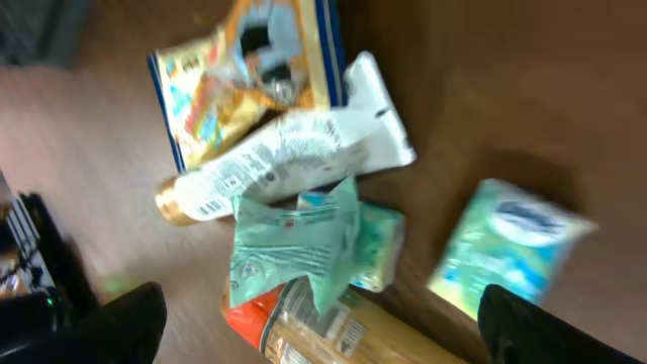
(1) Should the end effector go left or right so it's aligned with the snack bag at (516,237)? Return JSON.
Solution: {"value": "right"}
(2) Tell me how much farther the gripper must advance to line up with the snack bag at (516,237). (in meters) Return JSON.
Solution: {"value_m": 0.067}
